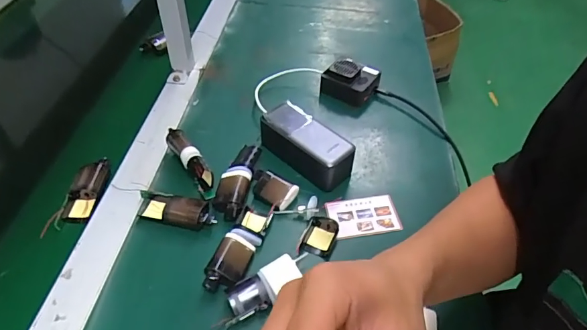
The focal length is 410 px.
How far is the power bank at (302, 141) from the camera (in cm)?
54.3
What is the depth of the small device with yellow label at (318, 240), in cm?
46.7
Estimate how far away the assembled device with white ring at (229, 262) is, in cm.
44.0
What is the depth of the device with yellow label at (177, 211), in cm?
48.4
